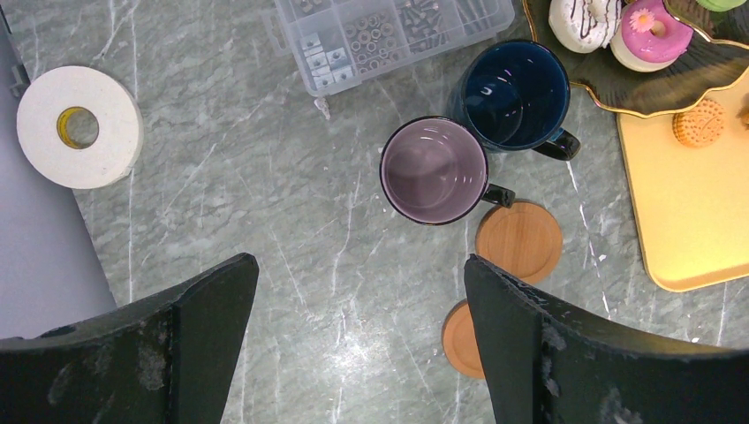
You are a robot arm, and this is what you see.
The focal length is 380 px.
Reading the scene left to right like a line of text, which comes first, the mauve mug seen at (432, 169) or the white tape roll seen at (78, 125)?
the white tape roll
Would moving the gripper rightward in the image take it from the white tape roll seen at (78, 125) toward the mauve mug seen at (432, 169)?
yes
